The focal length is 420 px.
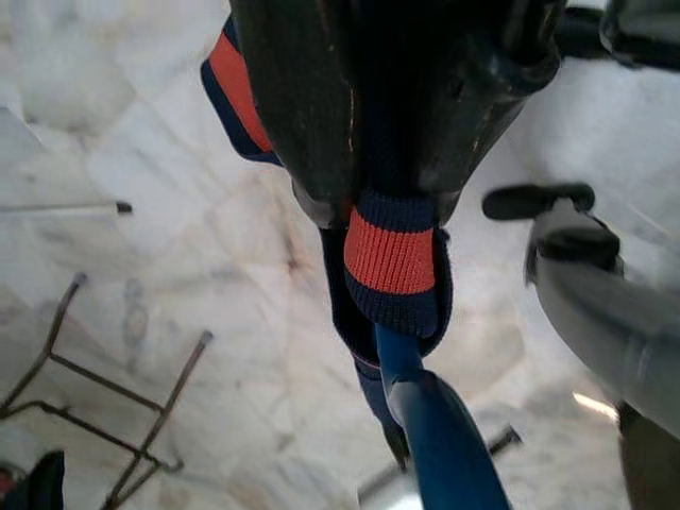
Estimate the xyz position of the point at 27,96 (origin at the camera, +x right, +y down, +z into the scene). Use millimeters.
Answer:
(-750, -400, 998)

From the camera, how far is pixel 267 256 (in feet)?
3.377

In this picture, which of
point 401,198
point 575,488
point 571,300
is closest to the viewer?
point 401,198

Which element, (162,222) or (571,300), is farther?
(162,222)

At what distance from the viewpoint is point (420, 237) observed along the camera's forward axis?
0.076 metres

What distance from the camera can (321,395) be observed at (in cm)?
118.9

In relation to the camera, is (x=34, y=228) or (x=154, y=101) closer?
(x=154, y=101)

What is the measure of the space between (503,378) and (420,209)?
1058mm

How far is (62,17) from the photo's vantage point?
0.907 metres

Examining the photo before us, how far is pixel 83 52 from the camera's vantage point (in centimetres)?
92.6

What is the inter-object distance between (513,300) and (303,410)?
2.214 feet

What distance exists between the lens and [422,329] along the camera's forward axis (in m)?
0.089

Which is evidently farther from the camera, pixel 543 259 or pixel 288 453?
pixel 288 453

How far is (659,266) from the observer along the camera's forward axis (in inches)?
32.21

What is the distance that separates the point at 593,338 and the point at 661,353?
57 mm

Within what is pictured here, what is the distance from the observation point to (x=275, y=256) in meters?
1.024

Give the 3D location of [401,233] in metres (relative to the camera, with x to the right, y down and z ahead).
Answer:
(0.010, -0.005, 0.074)

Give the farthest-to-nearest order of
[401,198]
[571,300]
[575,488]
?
[575,488] → [571,300] → [401,198]

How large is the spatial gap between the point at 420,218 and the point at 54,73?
3.912 feet

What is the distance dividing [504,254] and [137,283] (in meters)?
0.948

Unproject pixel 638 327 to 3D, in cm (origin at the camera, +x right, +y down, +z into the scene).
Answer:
(21.2, 4.6, 30.0)

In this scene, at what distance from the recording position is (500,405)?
1.053 m

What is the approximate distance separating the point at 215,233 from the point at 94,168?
344mm
